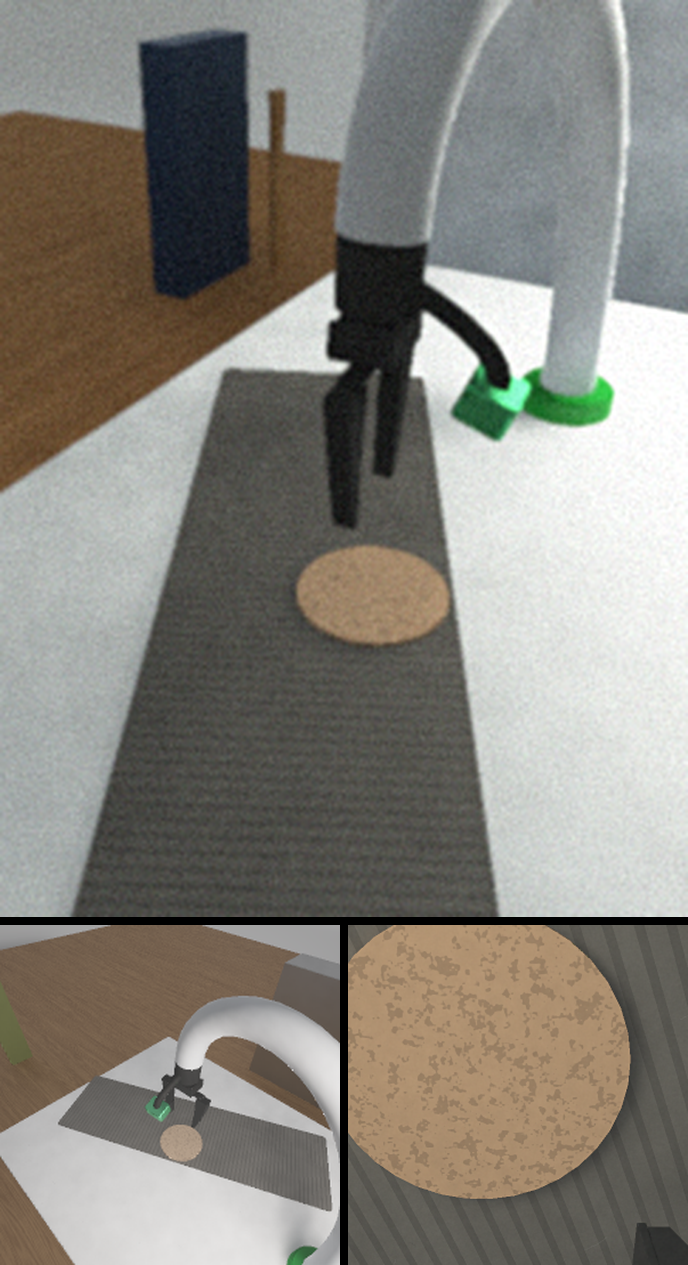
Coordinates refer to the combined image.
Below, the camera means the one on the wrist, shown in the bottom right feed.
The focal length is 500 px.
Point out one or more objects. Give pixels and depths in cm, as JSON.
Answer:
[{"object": "coaster", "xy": [475, 1052], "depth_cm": 16.7}]

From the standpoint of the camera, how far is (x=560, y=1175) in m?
0.185

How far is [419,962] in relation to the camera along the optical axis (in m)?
0.155

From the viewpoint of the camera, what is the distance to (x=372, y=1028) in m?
0.164

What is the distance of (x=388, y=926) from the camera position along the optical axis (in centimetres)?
15.5

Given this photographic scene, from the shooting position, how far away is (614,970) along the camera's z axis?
0.158 m

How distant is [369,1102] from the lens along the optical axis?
17.5 cm

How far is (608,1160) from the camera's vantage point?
0.187 metres

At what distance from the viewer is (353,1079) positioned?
0.564ft
